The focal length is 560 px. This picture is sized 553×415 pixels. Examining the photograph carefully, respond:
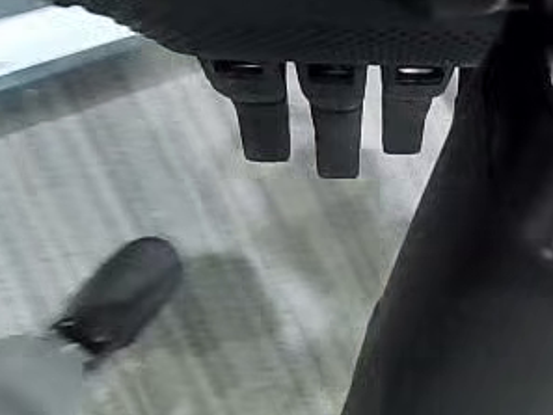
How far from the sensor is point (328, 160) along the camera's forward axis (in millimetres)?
185

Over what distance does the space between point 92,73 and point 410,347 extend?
2.117 feet

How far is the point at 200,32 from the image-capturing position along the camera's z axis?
3.21 inches

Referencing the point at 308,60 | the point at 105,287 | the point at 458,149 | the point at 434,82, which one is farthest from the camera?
the point at 105,287

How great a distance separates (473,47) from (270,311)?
1.950 feet

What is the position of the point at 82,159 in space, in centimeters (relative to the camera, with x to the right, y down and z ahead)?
(-19.8, -5.3, 65.7)

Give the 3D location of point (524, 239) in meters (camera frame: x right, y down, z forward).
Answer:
(0.027, 0.004, 0.059)

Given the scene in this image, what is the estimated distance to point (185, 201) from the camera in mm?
658

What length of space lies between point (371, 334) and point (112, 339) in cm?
52.5

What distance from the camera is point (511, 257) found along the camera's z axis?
61 millimetres

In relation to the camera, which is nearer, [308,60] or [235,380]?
[308,60]

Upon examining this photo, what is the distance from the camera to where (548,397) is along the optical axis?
0.066 m

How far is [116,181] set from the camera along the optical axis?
2.155ft

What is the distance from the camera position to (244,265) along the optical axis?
0.656m

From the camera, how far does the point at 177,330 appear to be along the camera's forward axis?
65.0 cm

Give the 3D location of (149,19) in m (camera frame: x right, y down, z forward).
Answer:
(-0.016, -0.024, 0.077)

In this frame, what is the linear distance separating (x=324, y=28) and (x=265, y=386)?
2.009ft

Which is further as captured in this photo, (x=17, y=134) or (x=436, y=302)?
(x=17, y=134)

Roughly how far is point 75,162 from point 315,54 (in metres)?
0.608

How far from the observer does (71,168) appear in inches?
25.82

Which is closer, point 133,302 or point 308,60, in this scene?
point 308,60

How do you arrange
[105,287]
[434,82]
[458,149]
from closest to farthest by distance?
[458,149] < [434,82] < [105,287]

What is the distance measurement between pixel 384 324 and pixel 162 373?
0.595 metres
